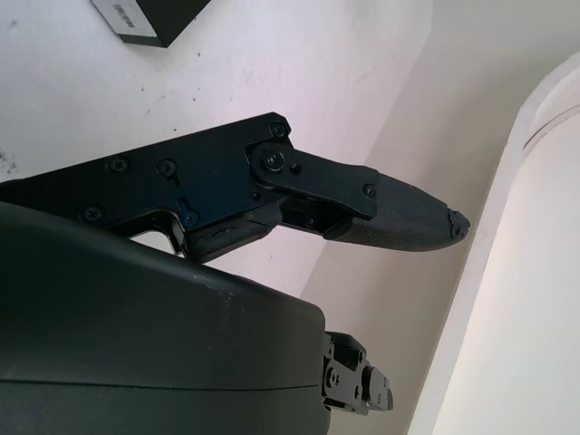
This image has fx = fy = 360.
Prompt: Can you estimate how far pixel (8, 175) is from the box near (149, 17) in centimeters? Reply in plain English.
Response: The box near (149, 17) and pixel (8, 175) are 11.7cm apart.

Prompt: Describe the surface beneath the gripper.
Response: A pale, whitish surface with dark specks

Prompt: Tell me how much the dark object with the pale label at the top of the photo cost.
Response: I can't tell its price from a photo.

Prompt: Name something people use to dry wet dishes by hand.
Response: A tea towel

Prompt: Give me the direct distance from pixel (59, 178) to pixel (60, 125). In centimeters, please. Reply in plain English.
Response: In the real scene, pixel (59, 178) and pixel (60, 125) are separated by 17.4cm, point to point.

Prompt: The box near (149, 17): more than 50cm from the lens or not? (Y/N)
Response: N.

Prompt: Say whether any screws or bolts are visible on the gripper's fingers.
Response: Yes, several are visible.

